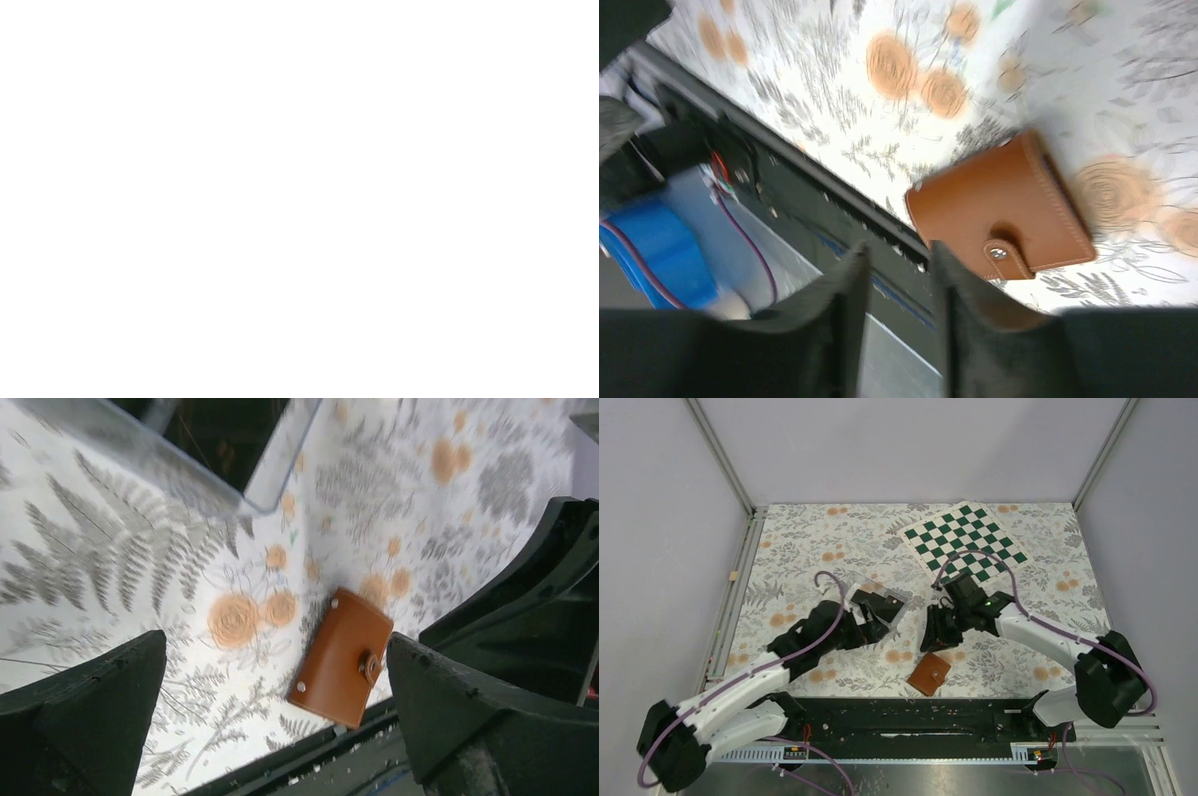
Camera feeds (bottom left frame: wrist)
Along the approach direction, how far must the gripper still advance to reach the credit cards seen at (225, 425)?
~16.3 cm
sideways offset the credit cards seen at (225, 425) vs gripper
left 3.3 cm
